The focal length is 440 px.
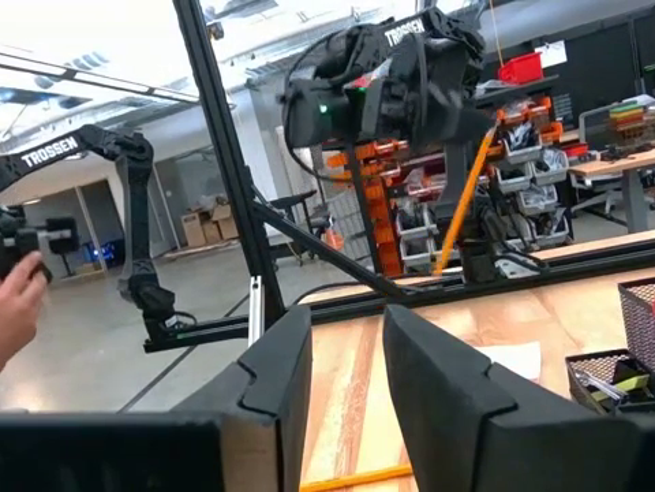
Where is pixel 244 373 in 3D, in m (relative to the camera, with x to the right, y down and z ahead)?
(-0.013, 0.020, 0.068)

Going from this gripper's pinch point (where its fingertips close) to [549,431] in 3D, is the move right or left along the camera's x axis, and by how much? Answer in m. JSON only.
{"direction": "right", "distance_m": 0.019}

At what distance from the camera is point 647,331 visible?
361mm

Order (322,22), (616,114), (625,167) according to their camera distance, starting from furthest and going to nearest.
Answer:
(322,22) → (616,114) → (625,167)

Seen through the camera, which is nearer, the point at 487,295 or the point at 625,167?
the point at 487,295

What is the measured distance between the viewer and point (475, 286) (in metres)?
0.717

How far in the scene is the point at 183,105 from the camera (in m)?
4.807

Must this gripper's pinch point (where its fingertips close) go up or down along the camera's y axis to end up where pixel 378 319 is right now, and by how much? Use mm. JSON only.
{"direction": "down", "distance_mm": 101}

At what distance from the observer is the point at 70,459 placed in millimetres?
34

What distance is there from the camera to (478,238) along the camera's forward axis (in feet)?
2.319

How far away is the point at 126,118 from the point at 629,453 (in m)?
5.515

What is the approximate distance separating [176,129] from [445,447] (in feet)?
17.247

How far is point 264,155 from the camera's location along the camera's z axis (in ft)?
16.188

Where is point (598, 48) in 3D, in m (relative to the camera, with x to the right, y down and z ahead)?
(2.334, -1.707, 3.924)

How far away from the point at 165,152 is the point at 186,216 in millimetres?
763

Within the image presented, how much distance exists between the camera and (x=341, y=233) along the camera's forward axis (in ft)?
9.659

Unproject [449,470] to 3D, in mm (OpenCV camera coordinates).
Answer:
(19, 35, 70)

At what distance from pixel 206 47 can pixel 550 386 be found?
0.669 meters

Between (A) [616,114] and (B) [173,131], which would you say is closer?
(A) [616,114]

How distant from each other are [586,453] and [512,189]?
2.307 m

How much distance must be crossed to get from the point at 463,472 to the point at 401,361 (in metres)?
0.027

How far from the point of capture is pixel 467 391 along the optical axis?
6.5 centimetres

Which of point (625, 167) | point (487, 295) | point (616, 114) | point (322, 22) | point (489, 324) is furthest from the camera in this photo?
point (322, 22)

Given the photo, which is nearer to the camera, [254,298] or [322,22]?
[254,298]

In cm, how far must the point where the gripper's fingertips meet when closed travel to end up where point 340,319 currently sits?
66.6

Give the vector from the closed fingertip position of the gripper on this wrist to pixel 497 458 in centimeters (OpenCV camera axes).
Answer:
(1.7, 0.8, -5.3)

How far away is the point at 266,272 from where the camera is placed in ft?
2.499
